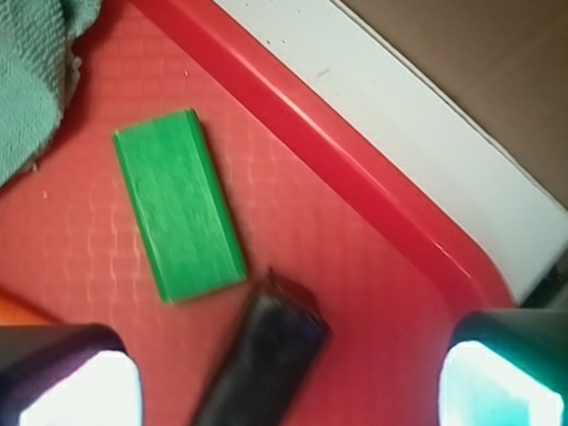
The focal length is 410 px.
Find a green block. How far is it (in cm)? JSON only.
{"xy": [194, 256], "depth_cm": 13.3}
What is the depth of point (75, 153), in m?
0.152
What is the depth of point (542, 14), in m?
0.105
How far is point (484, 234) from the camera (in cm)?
15.6
